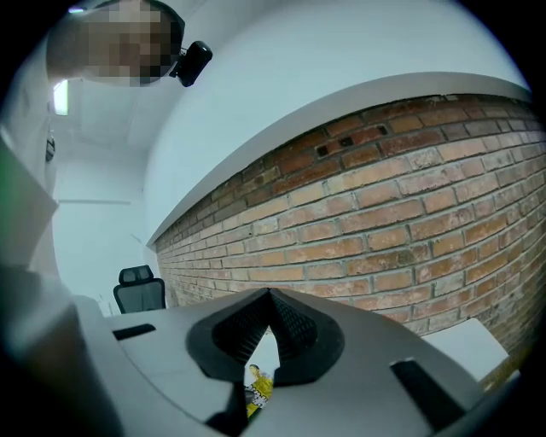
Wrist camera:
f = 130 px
1. Guess how far pixel 269,125 is from the lens.
28.3 cm
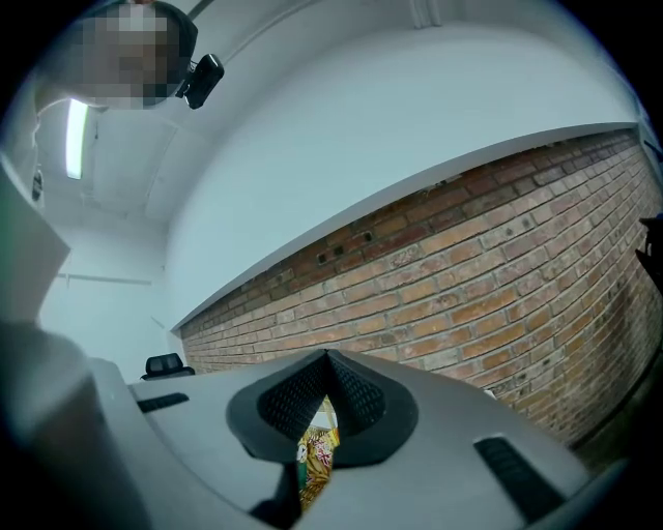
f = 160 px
2. Guess how far pixel 368,163 is from the lens.
41.0 cm
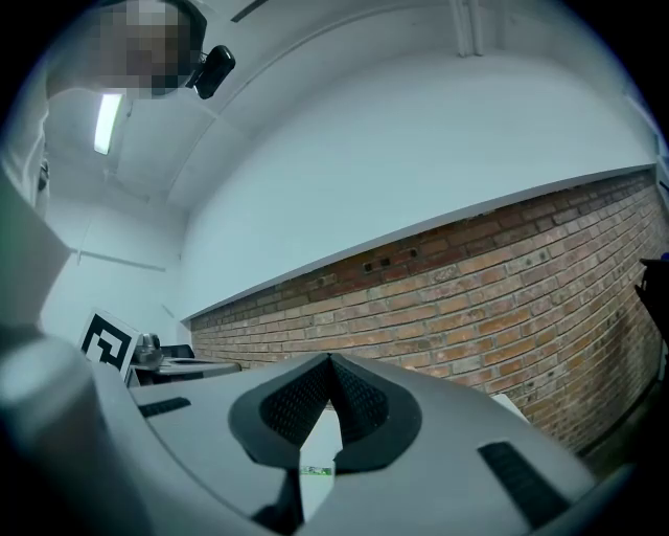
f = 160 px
3. Guess how far pixel 250,206 is from the lens.
95.9 cm
